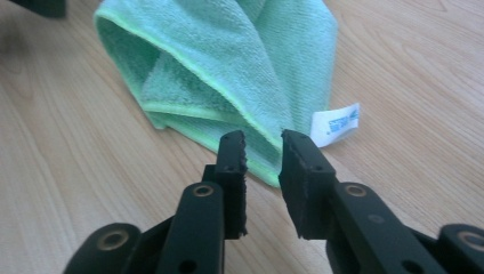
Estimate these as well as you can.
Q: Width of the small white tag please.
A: 1.8 cm, roughly.
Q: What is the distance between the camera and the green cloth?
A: Around 13.6 cm.
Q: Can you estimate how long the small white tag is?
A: Best guess, 2.6 cm.
